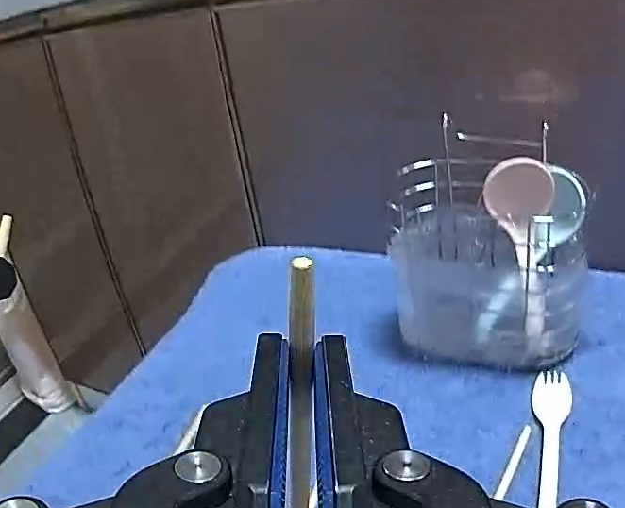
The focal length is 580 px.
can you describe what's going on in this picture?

a black gripper is holding an upright, tan rod over a surface covered with a blue cloth. to the right there's a clear container with a wire rack and a pink and a pale green utensil in it, with a white fork lying in front. brown panels fill the background.

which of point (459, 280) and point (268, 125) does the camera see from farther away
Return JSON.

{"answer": "point (268, 125)"}

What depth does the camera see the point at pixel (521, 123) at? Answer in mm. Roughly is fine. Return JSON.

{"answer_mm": 458}

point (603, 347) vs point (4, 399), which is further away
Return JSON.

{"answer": "point (4, 399)"}

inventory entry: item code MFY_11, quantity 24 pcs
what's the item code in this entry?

the item code is MFY_11.

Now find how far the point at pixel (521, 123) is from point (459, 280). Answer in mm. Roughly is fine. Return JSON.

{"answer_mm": 160}

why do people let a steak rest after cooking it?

resting helps the meat hold on to its juices when you cut it.

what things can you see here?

there's a black gripper holding a rod, a blue cloth, a clear container with a wire rack and two round-headed utensils, a white fork, and brown panels behind.

